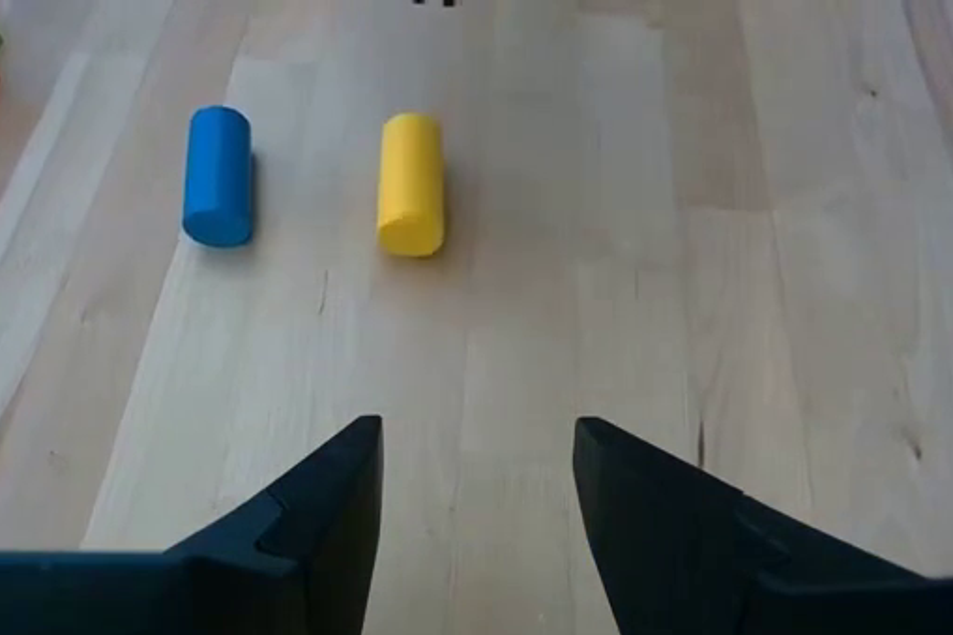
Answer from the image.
<question>Always grabbing the rightmost remaining item in view, which of the yellow cylinder seen at (409, 180) or the blue cylinder seen at (218, 212) gets picked second?</question>
<answer>the blue cylinder</answer>
<question>Would panning the wrist camera slightly left bring the blue cylinder seen at (218, 212) nearer the image centre?</question>
<answer>yes</answer>
